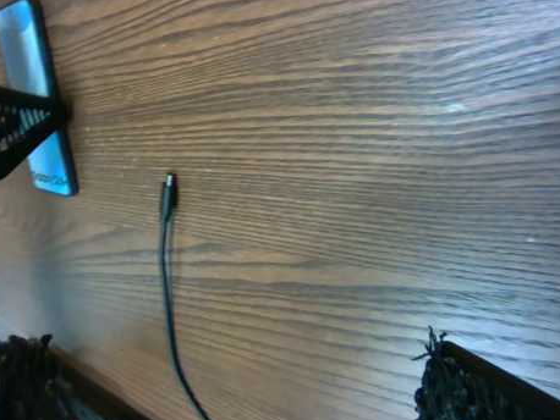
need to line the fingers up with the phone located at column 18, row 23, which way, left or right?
Left
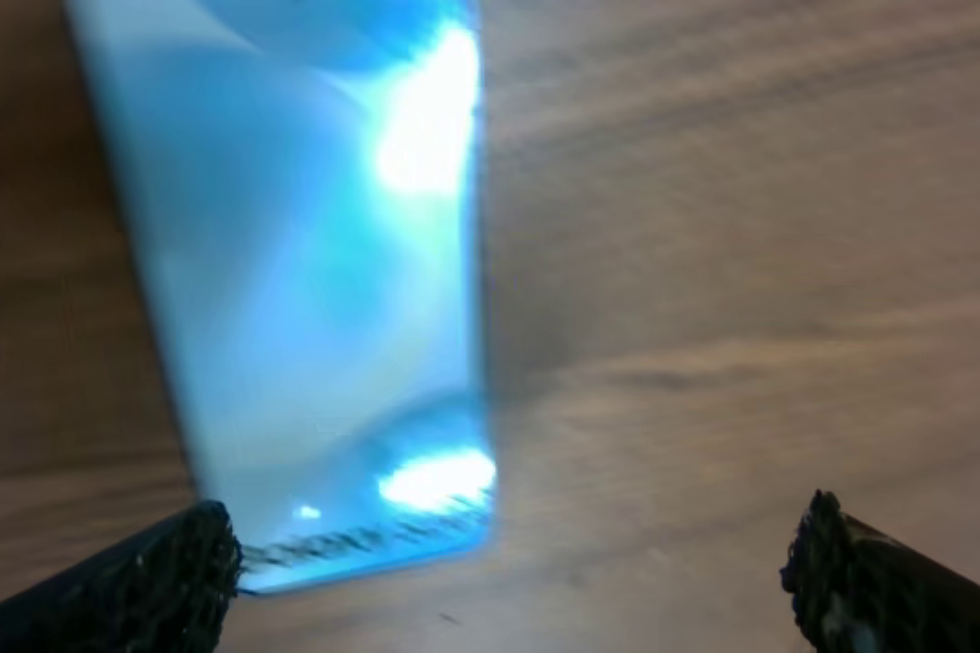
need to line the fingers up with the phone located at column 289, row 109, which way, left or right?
Left
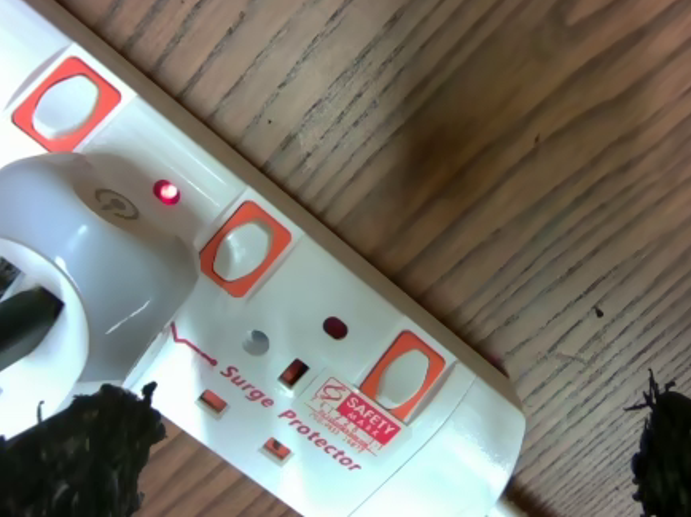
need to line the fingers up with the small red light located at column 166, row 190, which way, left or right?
Left
